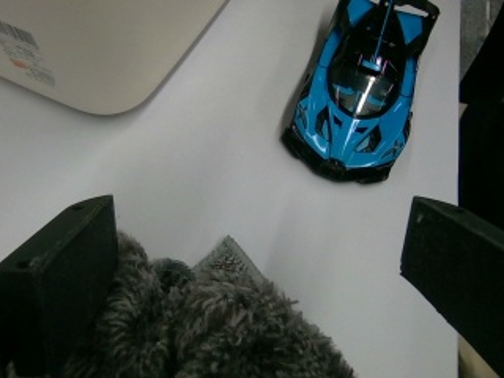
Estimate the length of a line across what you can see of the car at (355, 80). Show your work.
Physical size ~ 6.5 cm
Edge pixels: (313, 65), (412, 101)
Apparent size = sqrt((412 - 313)**2 + (101 - 65)**2) = 105 px
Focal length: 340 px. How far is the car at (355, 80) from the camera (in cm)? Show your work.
Depth = focal length * physical size / apparent size = 340 * 6.5 / 105 = 21.0 cm
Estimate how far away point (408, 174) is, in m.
0.213
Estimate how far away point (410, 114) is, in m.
0.203
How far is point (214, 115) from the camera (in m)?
0.221
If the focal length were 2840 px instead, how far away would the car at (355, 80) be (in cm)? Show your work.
Depth = focal length * physical size / apparent size = 2840 * 6.5 / 105 = 175.8 cm
